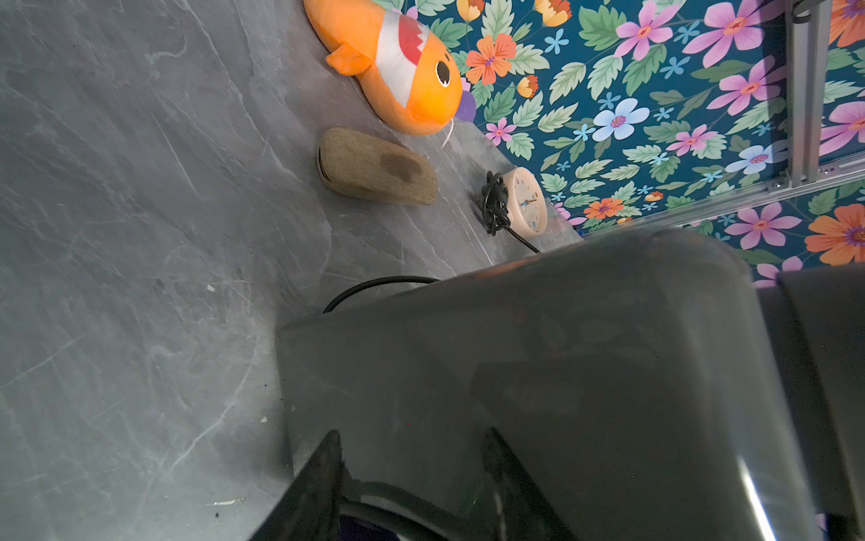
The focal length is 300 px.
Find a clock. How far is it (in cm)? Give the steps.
Pixel: (527, 205)
Opposite edges: (519, 167), (532, 237)
Size in the image = √((532 − 519)² + (237 − 167)²) = 71 px
True size ≈ 12.8 cm
Distance from the camera = focal length × true size / size in the image = 300 × 12.8 / 71 = 54.1 cm
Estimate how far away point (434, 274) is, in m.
0.40
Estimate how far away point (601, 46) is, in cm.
45.4
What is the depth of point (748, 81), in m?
0.47
